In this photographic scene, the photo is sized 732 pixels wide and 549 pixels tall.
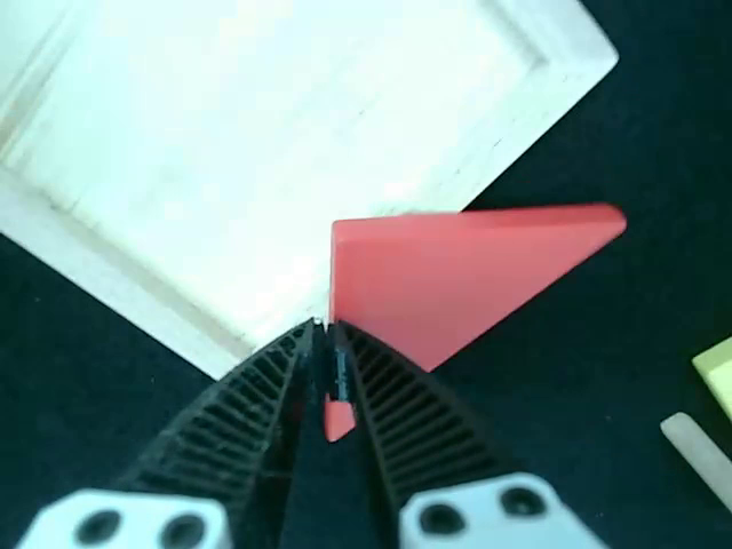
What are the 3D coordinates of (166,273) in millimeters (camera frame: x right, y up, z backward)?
(-50, -2, -134)

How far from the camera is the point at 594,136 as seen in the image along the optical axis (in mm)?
120

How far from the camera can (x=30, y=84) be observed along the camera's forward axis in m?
0.11

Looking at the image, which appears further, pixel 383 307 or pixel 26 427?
pixel 26 427

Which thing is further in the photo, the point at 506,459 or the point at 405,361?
the point at 405,361

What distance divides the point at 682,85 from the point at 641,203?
0.03 meters

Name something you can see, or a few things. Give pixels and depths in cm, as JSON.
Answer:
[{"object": "red triangle", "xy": [458, 269], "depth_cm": 12.8}]

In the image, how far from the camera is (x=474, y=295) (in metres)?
0.13

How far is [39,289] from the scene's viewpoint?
0.447 ft

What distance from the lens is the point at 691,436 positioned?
15.2 centimetres

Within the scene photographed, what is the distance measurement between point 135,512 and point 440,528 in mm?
44

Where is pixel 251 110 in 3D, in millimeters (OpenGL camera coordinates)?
(-24, 35, -116)

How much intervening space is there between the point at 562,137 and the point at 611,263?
36 mm

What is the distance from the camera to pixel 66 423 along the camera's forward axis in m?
0.15

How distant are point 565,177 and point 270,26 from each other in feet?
0.25

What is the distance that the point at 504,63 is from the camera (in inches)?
4.45

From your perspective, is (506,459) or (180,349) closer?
(506,459)

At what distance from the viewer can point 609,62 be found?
0.11 metres
